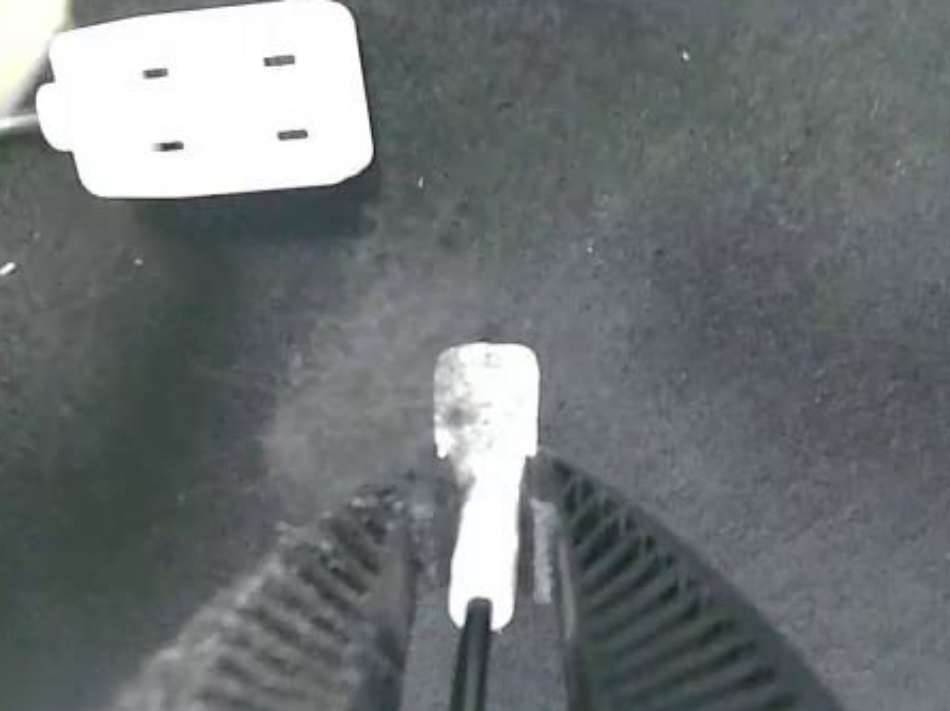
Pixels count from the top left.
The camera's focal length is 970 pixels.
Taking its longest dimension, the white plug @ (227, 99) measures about 5.8 centimeters.
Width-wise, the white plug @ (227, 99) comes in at 3.1 centimeters.
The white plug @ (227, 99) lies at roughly 17.1 centimeters from the camera.
